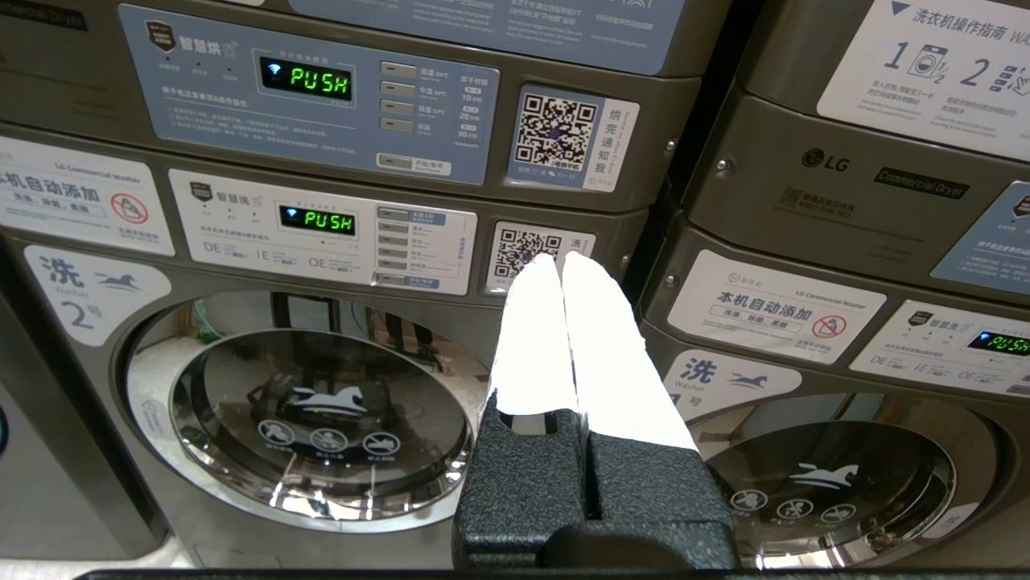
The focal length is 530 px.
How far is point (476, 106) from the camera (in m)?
0.425
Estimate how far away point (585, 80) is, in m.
0.417
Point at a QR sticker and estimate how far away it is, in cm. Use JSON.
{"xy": [556, 122], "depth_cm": 44.1}
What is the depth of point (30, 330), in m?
0.666
